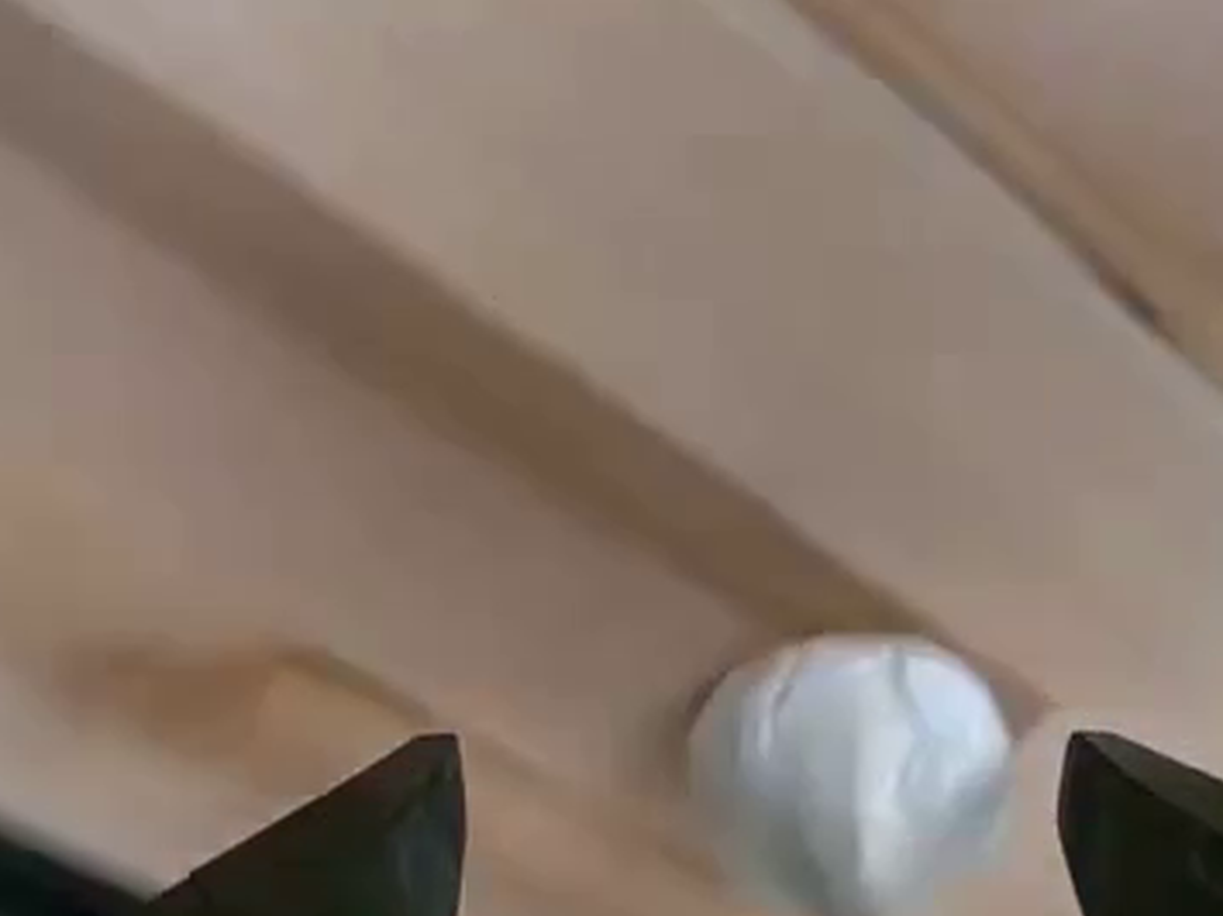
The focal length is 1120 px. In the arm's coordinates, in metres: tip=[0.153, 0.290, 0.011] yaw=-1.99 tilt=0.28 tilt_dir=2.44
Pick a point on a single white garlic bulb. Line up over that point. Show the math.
Single white garlic bulb: pixel (856, 786)
Spot straight below the gripper: (787, 779)
Error right in the picture ≈ 0.005 m
Error up in the picture ≈ 0.002 m
Picture right, in the arm's axes = (cos(yaw), sin(yaw)) = (cos(-1.99), sin(-1.99)) = (-0.407, -0.913)
Picture up, in the arm's axes = (-sin(yaw), cos(yaw)) = (0.913, -0.407)
Move = error right * picture right + error up * picture up = 0.005 * (-0.407, -0.913) + 0.002 * (0.913, -0.407) = (0.000, -0.005) m
New position = tip + move = (0.153, 0.290) + (0.000, -0.005) = (0.153, 0.285) m
Length of the move = sqrt(0.000^2 + (-0.005)^2) = 0.005 m
Lined up before moving (within 0.02 m)? 0.005 < 0.02, so yes
